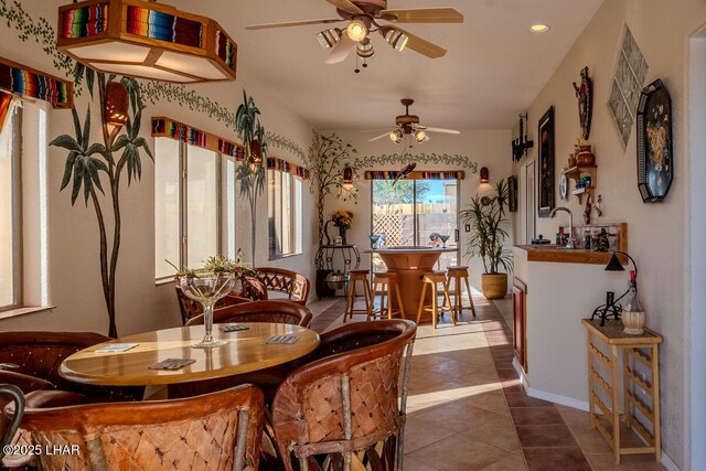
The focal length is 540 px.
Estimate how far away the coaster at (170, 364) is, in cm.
187.5
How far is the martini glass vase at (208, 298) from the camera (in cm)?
219.1
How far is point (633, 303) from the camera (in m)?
2.99
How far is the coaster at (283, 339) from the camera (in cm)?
226.4
